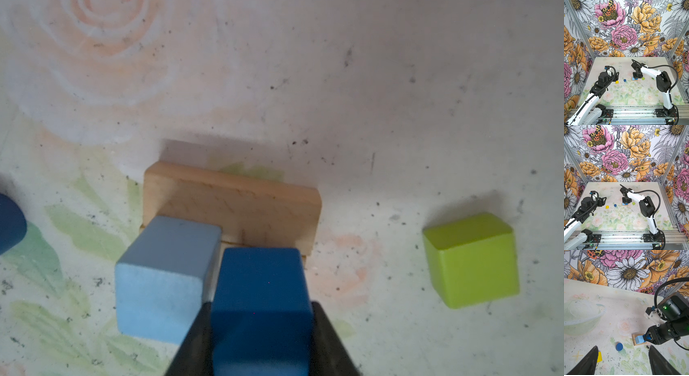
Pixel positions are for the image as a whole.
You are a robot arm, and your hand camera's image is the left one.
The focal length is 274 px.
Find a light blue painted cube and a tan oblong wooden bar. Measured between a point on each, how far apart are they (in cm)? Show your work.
Light blue painted cube: at (165, 279), depth: about 9.0 cm
Tan oblong wooden bar: at (232, 207), depth: about 11.5 cm
Difference in the image plane: about 2.6 cm
Depth difference = 11.5 - 9.0 = 2.5 cm
Total distance = sqrt(difference in the image plane^2 + depth difference^2) = sqrt(2.6^2 + 2.5^2) = 3.6 cm
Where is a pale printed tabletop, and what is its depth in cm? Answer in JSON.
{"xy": [427, 30], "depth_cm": 10.4}
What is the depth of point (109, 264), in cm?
14.5
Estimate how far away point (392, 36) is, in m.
0.106
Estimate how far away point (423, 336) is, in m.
0.146
